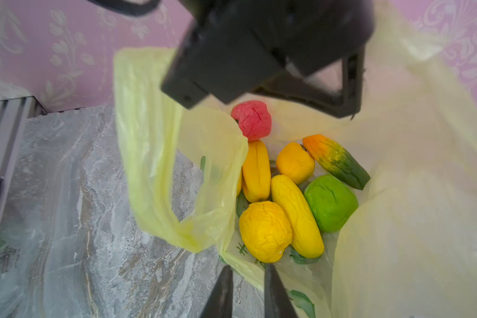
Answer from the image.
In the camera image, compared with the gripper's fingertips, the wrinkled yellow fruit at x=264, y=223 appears higher.
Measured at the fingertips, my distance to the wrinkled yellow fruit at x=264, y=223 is 6 in.
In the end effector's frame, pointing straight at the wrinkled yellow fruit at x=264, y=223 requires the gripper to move down.
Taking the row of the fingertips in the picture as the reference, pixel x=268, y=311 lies below it.
